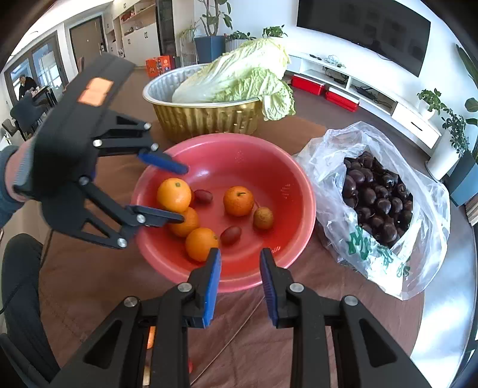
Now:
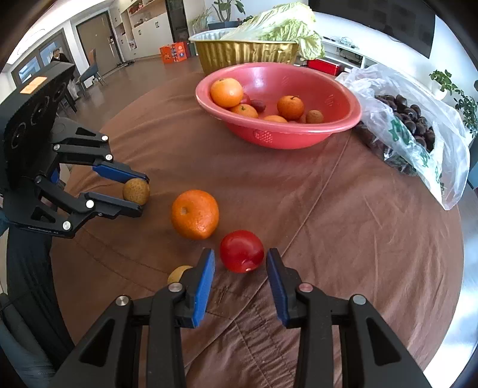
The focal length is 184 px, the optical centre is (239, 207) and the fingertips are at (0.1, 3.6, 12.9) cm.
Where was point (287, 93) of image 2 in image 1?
[240, 174]
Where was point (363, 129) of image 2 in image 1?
[320, 227]
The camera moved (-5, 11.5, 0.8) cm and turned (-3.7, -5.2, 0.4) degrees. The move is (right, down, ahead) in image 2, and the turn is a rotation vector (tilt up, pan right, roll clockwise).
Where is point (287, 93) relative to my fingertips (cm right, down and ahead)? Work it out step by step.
Same point in image 1: (240, 174)
Lens distortion: too large to triangulate
Depth ≈ 23.9 cm
Right of the camera ≈ 7.5 cm
Down from the camera ≈ -17.8 cm
From the fingertips = (right, down, depth) - fingertips = (7.5, -17.8, 23.9) - (0.1, 3.6, 12.9) = (7.4, -21.4, 11.0) cm
Between the fingers? no
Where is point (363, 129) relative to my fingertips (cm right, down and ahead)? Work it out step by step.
Same point in image 1: (320, 227)
Lens distortion: too large to triangulate
Depth ≈ 18.9 cm
Right of the camera ≈ 16.7 cm
Down from the camera ≈ -10.5 cm
From the fingertips = (right, down, depth) - fingertips = (16.7, -10.5, 18.9) - (0.1, 3.6, 12.9) = (16.6, -14.1, 6.0) cm
Between the fingers? no
